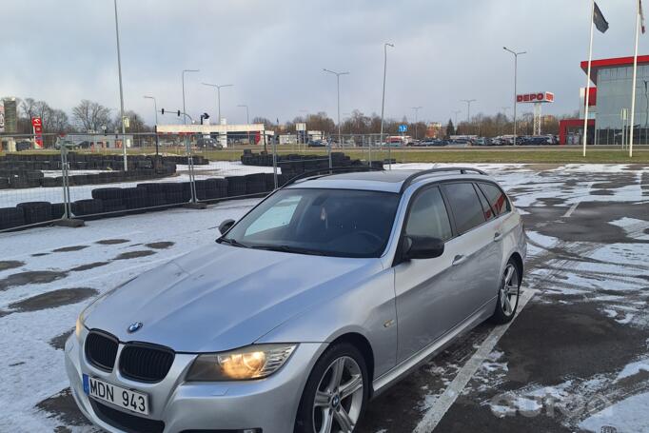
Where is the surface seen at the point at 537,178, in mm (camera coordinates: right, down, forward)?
(8673, -1552, 21891)

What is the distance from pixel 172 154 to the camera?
28797 mm

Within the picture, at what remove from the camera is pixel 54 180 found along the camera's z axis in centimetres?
1928

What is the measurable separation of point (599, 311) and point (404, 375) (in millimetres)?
3025

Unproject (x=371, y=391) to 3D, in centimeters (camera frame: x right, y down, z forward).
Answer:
(30, 110, 338)

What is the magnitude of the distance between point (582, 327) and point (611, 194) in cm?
1205

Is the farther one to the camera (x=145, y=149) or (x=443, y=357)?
(x=145, y=149)

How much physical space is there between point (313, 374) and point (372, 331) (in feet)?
1.85

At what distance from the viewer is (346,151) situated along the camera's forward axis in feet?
93.6

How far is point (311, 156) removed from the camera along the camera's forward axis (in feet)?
84.0

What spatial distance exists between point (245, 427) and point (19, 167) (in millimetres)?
26172

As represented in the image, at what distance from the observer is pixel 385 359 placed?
3.47 metres

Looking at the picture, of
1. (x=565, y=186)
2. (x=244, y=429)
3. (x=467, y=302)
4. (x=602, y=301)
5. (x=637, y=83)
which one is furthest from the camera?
(x=637, y=83)

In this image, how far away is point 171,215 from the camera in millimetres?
13305

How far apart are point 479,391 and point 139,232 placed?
8.50 m

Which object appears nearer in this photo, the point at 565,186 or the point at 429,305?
the point at 429,305

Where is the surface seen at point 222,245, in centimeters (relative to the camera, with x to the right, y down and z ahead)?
(-85, 24, 448)

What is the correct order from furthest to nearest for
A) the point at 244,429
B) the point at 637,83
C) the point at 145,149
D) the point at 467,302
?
the point at 637,83 > the point at 145,149 > the point at 467,302 > the point at 244,429

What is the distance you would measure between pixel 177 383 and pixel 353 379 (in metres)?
1.07

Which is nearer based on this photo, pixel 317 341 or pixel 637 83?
pixel 317 341

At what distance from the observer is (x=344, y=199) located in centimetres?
443

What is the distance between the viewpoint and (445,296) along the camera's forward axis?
4121 mm

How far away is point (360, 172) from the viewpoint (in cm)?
530
